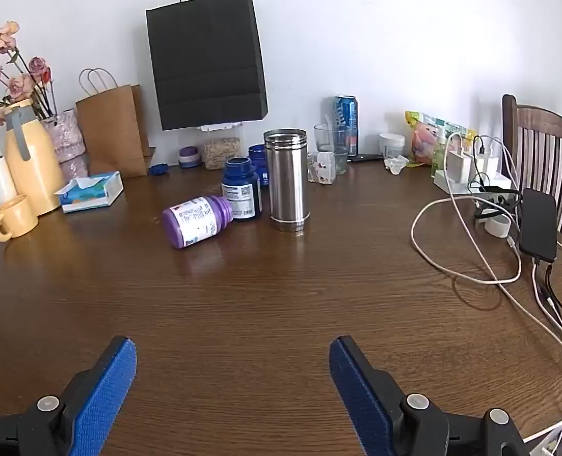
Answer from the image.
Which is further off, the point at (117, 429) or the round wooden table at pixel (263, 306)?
round wooden table at pixel (263, 306)
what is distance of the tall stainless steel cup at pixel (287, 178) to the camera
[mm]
454
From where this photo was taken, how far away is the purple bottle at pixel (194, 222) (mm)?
435
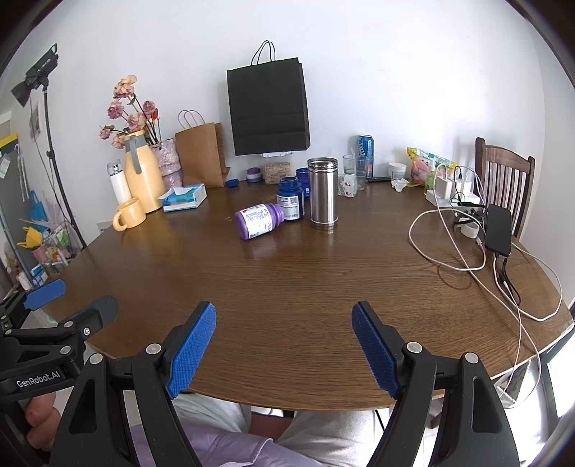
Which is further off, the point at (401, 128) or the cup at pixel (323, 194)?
point at (401, 128)
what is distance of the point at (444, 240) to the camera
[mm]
398
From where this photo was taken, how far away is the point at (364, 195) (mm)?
626
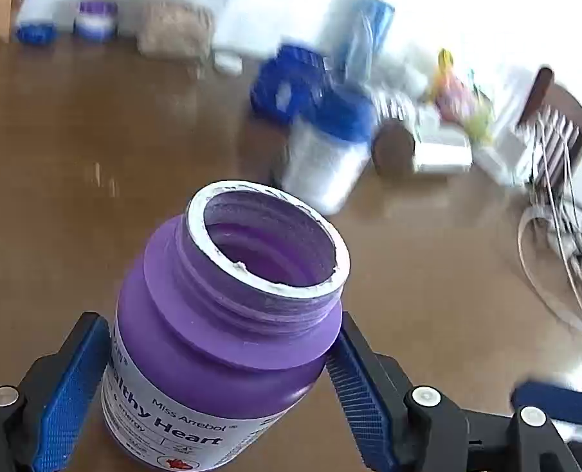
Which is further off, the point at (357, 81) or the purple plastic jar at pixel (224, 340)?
point at (357, 81)
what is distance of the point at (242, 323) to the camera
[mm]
81
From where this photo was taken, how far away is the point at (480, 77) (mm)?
768
